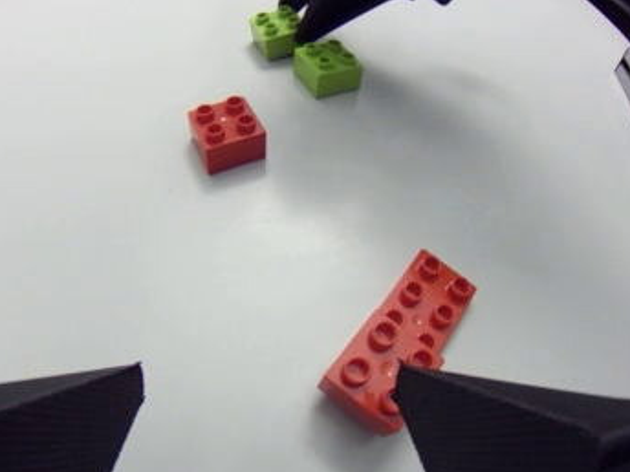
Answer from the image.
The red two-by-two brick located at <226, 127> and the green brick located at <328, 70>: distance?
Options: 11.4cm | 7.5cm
7.5cm
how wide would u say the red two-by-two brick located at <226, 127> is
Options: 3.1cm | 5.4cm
3.1cm
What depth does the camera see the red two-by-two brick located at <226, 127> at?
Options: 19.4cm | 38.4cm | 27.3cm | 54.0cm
19.4cm
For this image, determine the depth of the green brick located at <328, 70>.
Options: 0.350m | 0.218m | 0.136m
0.218m
